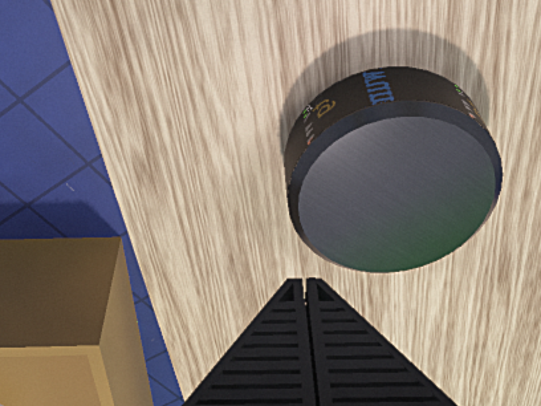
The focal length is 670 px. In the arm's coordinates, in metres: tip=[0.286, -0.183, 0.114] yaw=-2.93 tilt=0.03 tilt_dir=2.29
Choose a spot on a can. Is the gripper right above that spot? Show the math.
Can: pixel (390, 170)
Spot straight below the gripper: (280, 57)
Offset right in the picture ≈ 0.041 m
Offset up in the picture ≈ -0.030 m
Picture right, in the arm's axes = (cos(yaw), sin(yaw)) = (cos(-2.93), sin(-2.93)) = (-0.978, -0.210)
Picture up, in the arm's axes = (-sin(yaw), cos(yaw)) = (0.210, -0.978)
Move = offset right × picture right + offset up × picture up = 0.041 × (-0.978, -0.210) + (-0.030) × (0.210, -0.978) = (-0.046, 0.021) m
New position = tip + move = (0.286, -0.183) + (-0.046, 0.021) = (0.240, -0.162) m
Length of the move = √((-0.046)² + 0.021²) = 0.051 m
Lined up (within 0.02 m)? 0.051 ≥ 0.02, so no
